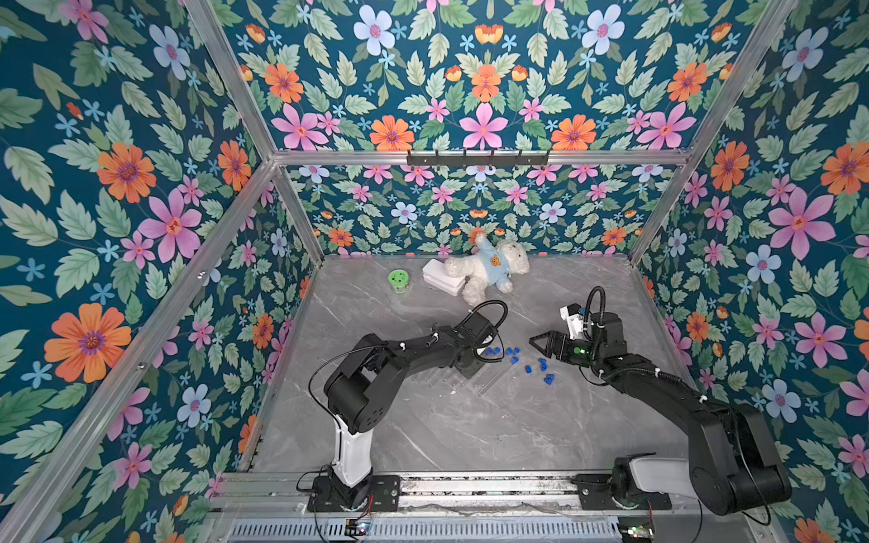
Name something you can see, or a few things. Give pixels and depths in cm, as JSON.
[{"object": "green lidded small jar", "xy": [398, 279], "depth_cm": 109.6}, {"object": "white teddy bear blue hoodie", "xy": [491, 264], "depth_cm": 109.3}, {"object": "aluminium base rail", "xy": [232, 491], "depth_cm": 77.1}, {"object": "white box", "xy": [434, 272], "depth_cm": 112.2}]
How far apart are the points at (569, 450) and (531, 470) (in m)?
0.110
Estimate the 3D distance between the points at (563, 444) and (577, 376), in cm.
19.2
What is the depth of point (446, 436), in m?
0.840
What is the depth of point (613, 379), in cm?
65.9
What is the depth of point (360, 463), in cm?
61.7
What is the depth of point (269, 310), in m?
0.973
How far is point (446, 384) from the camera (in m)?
0.922
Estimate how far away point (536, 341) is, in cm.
84.6
